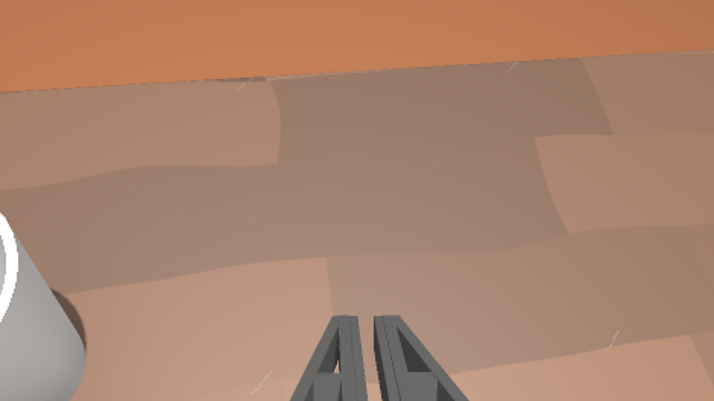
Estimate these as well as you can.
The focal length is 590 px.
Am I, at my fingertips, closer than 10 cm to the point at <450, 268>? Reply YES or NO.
NO.
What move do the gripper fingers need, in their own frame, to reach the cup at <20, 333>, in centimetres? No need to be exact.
Left: 10 cm, down: 1 cm, forward: 3 cm.
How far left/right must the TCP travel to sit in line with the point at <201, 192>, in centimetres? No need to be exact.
Left: 7 cm.
